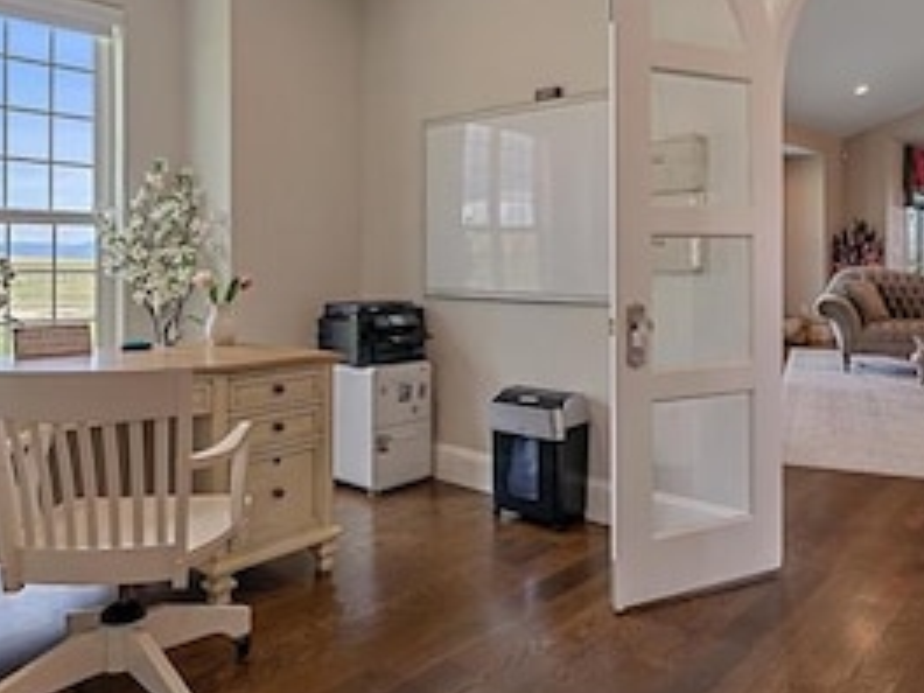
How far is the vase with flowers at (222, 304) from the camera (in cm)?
318.4
